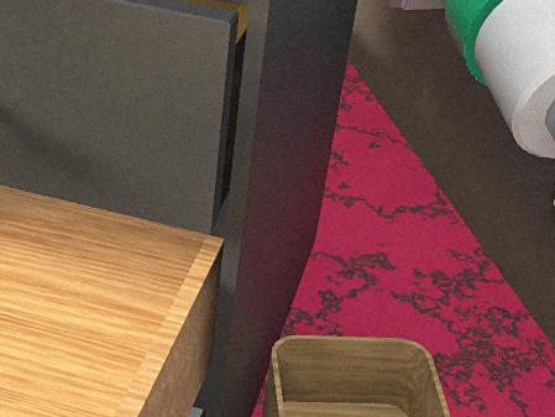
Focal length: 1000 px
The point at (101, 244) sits 56.5 cm from the camera.
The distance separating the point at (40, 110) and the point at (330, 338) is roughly 27.5 cm.
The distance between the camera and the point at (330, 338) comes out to 61.0 cm.
